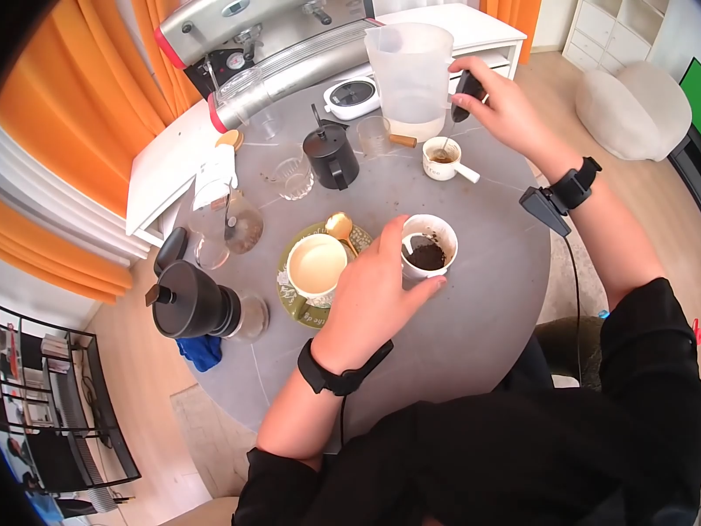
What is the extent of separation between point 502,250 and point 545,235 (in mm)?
85

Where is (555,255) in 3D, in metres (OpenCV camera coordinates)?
(0.873, -0.037, 0.920)

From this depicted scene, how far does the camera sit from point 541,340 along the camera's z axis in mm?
501

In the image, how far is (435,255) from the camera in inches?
12.67

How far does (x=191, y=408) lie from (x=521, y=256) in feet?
4.962

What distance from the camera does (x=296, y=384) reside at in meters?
0.262

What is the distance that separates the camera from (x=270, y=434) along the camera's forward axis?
10.49 inches

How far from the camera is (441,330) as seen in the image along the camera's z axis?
360mm

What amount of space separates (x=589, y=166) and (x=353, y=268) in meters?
0.279

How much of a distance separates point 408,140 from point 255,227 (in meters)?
0.307

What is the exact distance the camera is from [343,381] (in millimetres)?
233

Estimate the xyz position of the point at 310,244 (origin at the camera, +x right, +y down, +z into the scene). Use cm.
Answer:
(-5.6, -2.6, 37.6)

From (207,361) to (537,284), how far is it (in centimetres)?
55.2

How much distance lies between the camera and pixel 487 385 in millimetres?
323

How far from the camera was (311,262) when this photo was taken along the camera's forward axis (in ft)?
1.369

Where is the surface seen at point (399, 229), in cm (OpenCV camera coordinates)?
(4.8, -3.3, 26.2)

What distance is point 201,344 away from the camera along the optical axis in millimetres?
382
